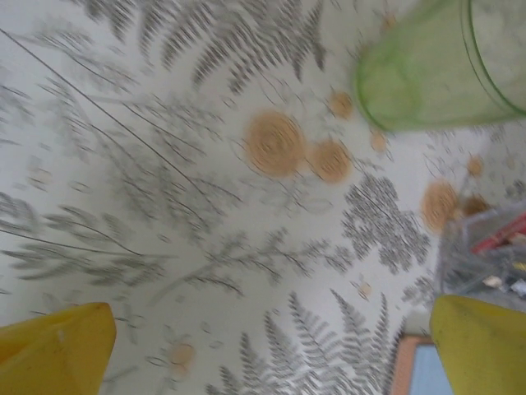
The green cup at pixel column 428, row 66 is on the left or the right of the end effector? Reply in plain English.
The answer is right.

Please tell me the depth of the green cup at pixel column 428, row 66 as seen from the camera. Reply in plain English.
Around 15.6 cm.

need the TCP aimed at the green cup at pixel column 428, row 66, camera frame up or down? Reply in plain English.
Go up to aim at the green cup at pixel column 428, row 66.

